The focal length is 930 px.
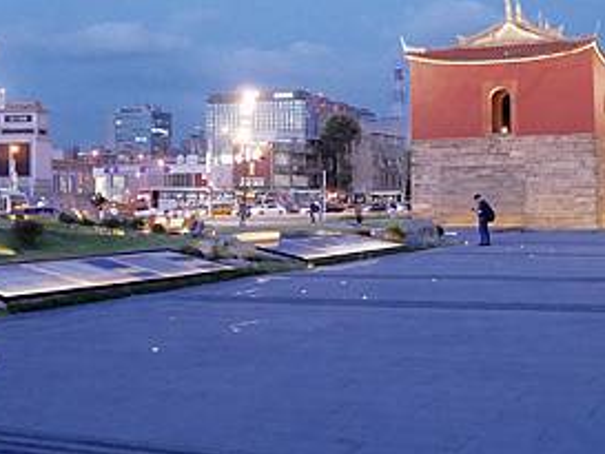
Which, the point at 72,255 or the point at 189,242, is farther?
the point at 189,242

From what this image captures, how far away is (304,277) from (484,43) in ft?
94.7

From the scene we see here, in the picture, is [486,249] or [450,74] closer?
[486,249]

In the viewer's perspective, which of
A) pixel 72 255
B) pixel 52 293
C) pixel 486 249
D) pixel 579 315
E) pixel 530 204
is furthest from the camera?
pixel 530 204

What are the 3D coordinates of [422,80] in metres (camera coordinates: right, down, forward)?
(6.30, -7.71, 48.41)

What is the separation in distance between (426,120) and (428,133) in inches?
27.8

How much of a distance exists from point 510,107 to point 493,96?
111 cm

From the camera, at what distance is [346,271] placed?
25105 millimetres

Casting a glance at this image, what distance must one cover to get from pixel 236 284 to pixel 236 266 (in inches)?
83.0

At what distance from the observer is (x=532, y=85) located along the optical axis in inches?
1785

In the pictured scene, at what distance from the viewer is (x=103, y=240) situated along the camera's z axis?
27.1m

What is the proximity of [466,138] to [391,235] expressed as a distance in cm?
1537

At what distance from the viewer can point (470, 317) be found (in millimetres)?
14733

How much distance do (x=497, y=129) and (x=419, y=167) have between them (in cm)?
451

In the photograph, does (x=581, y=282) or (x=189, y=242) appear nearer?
(x=581, y=282)

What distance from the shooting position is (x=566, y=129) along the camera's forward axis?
4436cm

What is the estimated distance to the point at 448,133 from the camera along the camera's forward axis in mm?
47588

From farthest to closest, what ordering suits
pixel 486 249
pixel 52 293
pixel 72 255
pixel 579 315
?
pixel 486 249
pixel 72 255
pixel 52 293
pixel 579 315

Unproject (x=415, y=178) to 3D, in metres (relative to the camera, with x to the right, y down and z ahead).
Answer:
(5.97, -2.57, 48.79)

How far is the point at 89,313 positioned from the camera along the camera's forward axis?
17460 millimetres

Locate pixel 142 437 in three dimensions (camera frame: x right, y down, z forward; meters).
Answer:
(-1.25, 1.67, 7.91)

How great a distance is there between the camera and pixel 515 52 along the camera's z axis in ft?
152

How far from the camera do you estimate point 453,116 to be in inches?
1869
